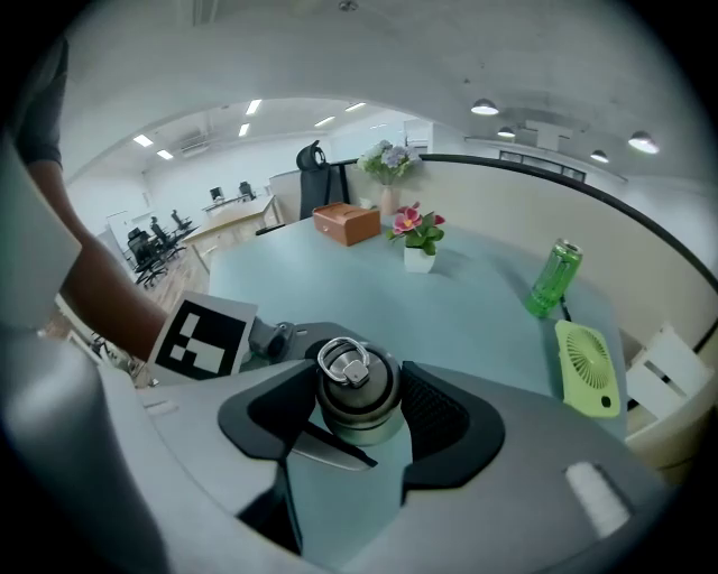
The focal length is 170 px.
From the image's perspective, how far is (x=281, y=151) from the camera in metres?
4.406

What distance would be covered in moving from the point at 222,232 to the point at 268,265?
1.181 metres

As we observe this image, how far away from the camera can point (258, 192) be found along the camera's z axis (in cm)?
480.2

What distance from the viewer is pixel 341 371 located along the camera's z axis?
0.099 m

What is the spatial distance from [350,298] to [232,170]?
644.0 centimetres

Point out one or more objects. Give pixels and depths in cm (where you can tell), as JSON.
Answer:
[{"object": "brown box", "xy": [348, 221], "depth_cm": 48.9}, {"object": "green fan", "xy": [587, 364]}, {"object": "lid", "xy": [357, 391], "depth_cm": 9.4}, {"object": "green can", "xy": [553, 279]}]

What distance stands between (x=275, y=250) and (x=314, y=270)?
0.237 metres

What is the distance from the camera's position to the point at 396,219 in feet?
1.093

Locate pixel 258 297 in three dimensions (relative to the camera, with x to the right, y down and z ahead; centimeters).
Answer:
(-24.2, 4.5, 36.6)

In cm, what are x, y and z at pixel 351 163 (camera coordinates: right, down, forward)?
(-4.6, -64.5, 83.1)

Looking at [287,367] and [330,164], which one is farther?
[330,164]

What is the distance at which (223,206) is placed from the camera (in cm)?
348.3

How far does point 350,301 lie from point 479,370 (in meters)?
0.254

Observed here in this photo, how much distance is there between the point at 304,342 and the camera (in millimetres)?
139

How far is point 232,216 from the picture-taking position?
1310 millimetres

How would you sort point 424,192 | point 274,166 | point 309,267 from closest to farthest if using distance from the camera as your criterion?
1. point 309,267
2. point 424,192
3. point 274,166

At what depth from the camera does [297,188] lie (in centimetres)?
148.2
